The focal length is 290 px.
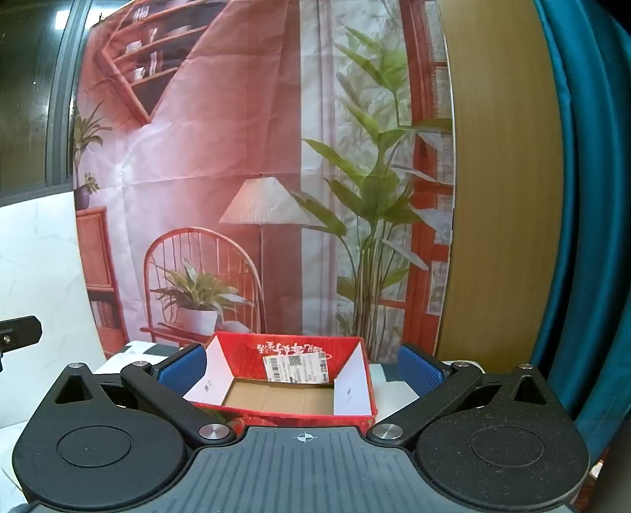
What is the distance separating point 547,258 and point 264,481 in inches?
30.89

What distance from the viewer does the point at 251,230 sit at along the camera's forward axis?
782 mm

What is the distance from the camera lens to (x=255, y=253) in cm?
79.9

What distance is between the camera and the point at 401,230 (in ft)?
2.347

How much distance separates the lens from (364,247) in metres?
0.746

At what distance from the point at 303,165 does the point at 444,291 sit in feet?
1.640

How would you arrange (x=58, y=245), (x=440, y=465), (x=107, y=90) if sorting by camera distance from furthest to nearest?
(x=58, y=245) → (x=107, y=90) → (x=440, y=465)

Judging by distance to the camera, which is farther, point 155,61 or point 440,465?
point 155,61

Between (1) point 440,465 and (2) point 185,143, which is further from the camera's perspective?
(2) point 185,143

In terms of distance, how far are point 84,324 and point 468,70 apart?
172.4cm

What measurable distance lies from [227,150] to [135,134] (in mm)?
344

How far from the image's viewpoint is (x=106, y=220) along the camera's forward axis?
33.37 inches

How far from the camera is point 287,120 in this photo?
682 mm

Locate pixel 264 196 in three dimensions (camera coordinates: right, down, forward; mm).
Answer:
(-94, -202, 750)

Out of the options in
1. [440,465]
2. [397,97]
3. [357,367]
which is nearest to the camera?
[440,465]

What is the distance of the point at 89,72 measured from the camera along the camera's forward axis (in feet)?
2.305

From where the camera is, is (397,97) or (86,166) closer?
(397,97)

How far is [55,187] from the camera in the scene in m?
0.963

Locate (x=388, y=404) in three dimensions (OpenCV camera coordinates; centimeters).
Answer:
(17.9, 26.6, 54.4)

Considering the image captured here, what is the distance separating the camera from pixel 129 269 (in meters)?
0.885

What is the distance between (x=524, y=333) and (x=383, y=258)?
45.0 centimetres

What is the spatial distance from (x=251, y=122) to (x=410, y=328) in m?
0.707

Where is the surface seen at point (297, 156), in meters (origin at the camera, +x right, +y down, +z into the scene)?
(-0.009, -0.298, 0.707)
